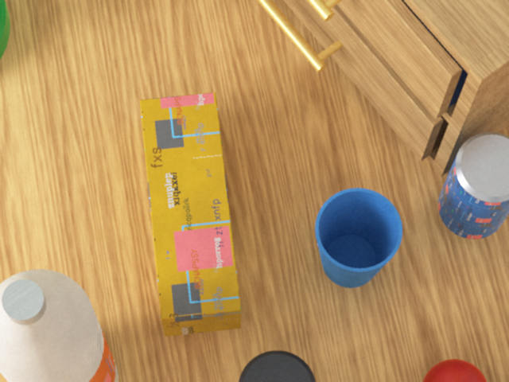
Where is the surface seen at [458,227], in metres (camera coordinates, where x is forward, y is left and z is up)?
(1.332, -0.191, -0.034)

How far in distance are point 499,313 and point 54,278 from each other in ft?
1.511

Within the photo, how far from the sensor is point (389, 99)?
1.331 meters

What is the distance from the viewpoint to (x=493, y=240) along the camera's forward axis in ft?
4.450

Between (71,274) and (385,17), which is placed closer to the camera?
(385,17)

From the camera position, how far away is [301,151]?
1.383 metres

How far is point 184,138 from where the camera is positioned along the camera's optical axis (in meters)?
1.309

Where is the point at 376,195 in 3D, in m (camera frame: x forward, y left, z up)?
(1.263, -0.108, -0.004)

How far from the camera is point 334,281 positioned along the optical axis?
133.2 centimetres

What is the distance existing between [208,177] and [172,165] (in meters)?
0.035

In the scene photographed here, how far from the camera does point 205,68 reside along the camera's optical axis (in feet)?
4.624

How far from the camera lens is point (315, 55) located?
4.399 ft

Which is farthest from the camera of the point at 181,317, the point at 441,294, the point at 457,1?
the point at 441,294

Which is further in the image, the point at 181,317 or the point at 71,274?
the point at 71,274

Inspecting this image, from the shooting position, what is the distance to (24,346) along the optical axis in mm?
1047

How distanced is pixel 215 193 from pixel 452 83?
24.5cm

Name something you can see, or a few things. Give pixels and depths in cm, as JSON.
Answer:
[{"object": "cup", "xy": [357, 235], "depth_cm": 135.2}, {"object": "can", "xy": [477, 187], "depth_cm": 124.4}]

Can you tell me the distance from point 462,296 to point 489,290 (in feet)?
0.087
